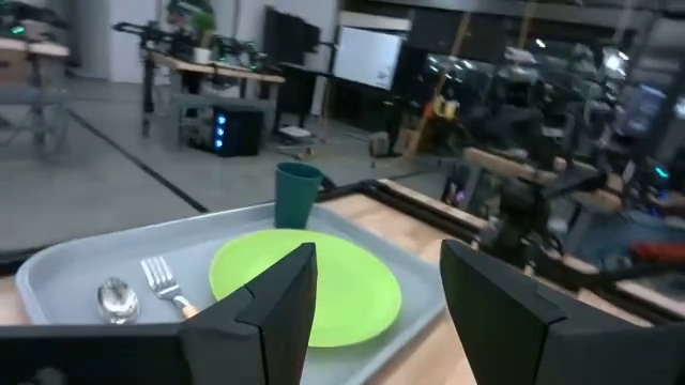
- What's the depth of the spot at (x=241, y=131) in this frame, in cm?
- I'd estimate 403.1 cm.
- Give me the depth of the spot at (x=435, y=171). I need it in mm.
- About 4692 mm.
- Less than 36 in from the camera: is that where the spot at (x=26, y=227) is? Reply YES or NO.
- NO.
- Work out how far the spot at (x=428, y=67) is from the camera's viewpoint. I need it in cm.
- The camera is 455.0 cm from the spot at (x=428, y=67).
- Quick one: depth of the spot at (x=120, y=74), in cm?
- The depth is 513.7 cm.
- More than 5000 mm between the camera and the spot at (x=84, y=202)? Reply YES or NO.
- NO.
